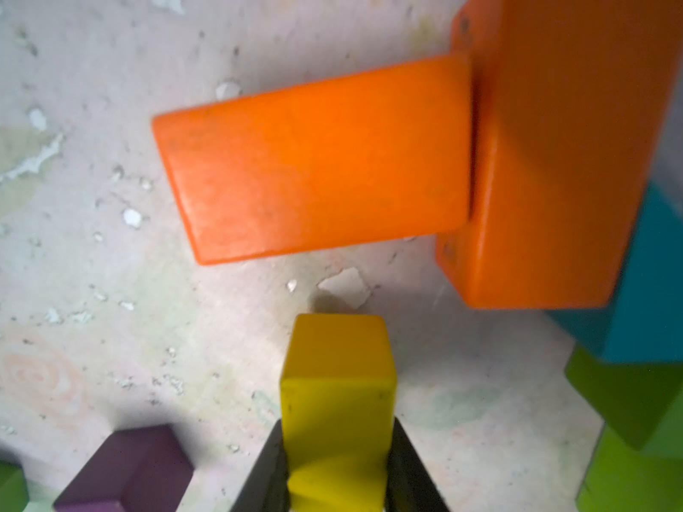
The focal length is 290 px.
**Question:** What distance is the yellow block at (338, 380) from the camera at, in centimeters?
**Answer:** approx. 6.6 cm

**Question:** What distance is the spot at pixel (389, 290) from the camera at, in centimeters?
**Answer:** approx. 9.6 cm

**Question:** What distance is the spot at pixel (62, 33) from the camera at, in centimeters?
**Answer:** approx. 7.2 cm

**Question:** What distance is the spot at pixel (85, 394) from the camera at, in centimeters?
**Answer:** approx. 11.3 cm

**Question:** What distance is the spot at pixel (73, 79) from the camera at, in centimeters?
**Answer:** approx. 7.6 cm

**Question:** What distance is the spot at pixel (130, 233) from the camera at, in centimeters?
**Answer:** approx. 9.0 cm

